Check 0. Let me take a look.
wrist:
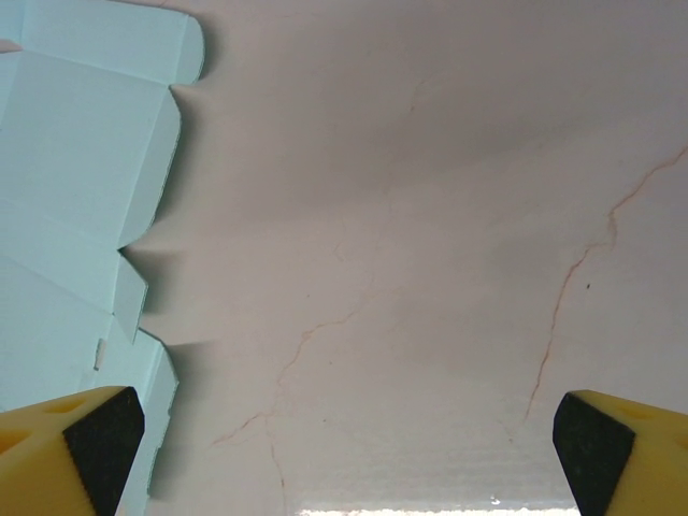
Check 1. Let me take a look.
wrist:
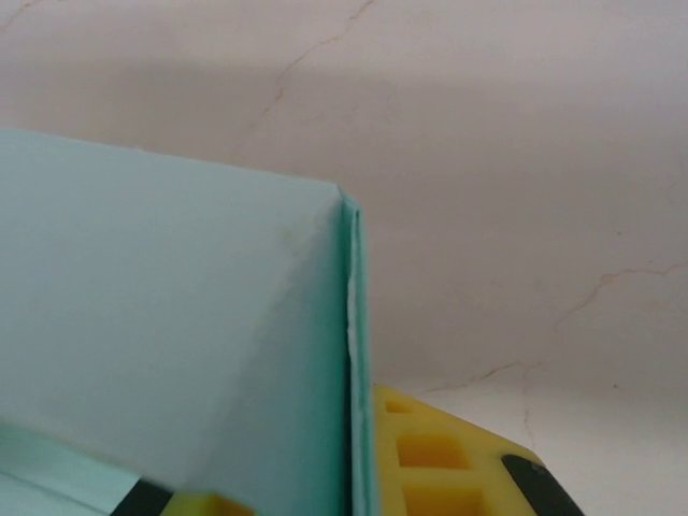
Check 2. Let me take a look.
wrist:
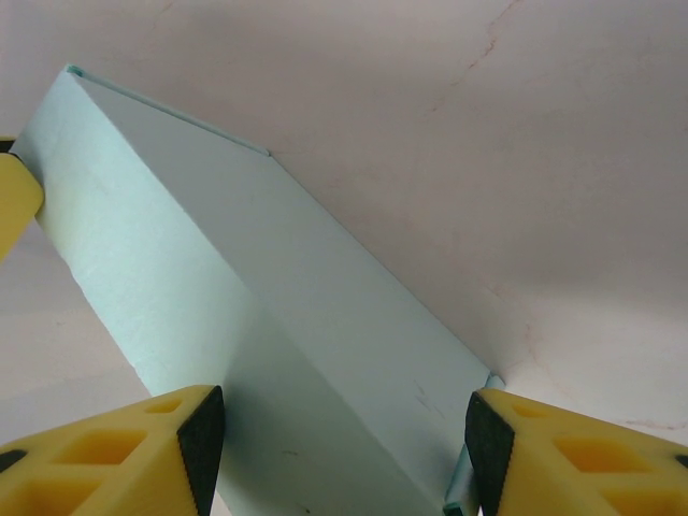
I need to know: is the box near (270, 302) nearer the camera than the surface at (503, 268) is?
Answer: yes
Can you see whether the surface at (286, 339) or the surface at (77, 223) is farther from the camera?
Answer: the surface at (77, 223)
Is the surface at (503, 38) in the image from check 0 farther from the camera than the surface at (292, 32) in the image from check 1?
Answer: no
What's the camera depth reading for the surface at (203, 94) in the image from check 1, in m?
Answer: approximately 0.206 metres
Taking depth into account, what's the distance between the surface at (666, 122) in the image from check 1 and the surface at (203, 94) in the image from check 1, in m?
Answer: approximately 0.208 metres
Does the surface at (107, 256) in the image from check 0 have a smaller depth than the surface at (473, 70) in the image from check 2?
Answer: no
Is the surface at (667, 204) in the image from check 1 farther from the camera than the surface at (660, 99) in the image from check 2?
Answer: yes
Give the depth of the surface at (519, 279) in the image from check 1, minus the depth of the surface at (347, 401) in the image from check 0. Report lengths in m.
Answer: -0.027 metres
